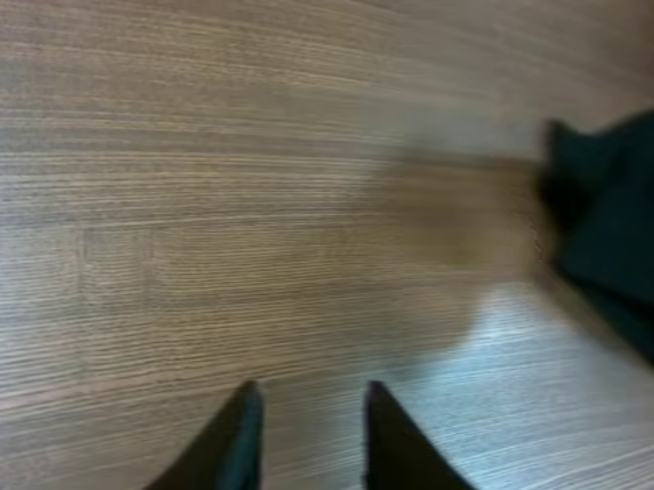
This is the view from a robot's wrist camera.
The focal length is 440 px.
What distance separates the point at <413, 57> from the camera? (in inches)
Close to 14.9 in.
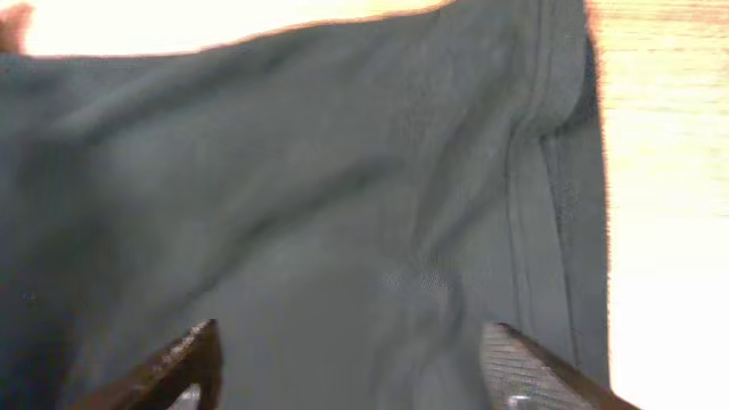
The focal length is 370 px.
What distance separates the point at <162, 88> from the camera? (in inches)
Close to 8.8 in.
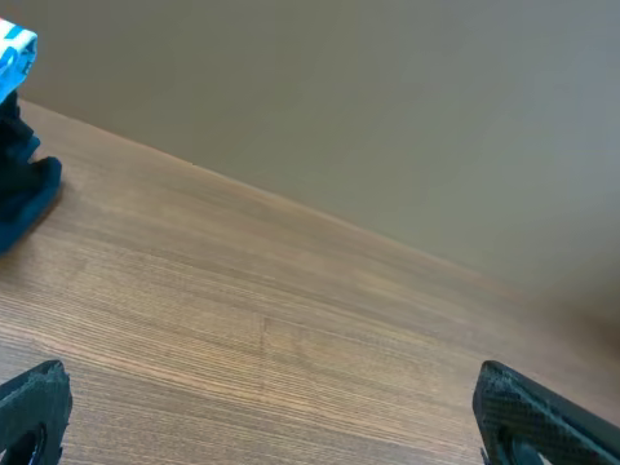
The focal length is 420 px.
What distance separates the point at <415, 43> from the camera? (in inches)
Close to 21.5 in.
